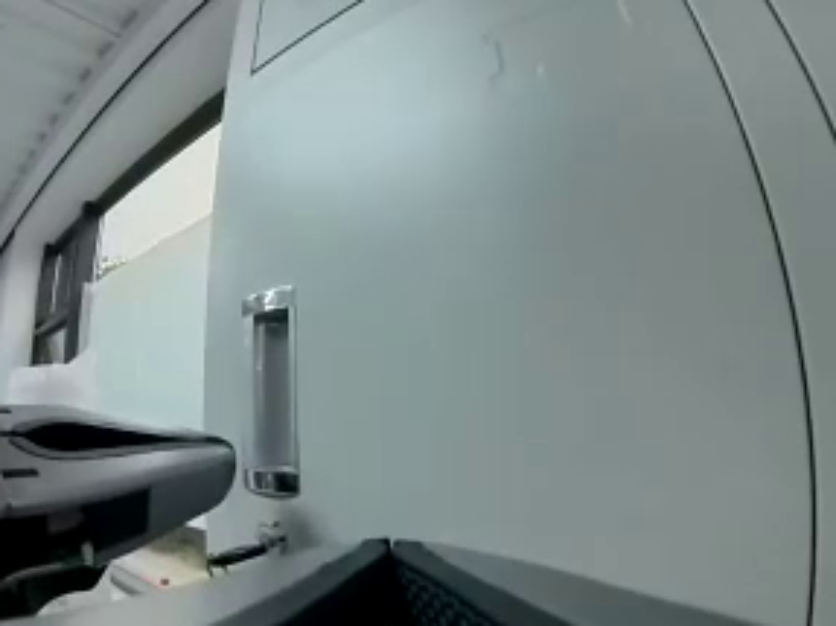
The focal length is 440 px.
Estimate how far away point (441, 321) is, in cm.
17.8
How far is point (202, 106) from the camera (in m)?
1.886
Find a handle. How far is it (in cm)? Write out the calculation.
Location: (272, 476)
Opposite edges: (269, 289), (272, 496)
Apparent size = √((272 - 269)² + (496 - 289)²) = 207 px
True size ≈ 11.1 cm
Depth = focal length × true size / apparent size = 440 × 11.1 / 207 = 23.6 cm
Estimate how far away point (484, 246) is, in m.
0.171
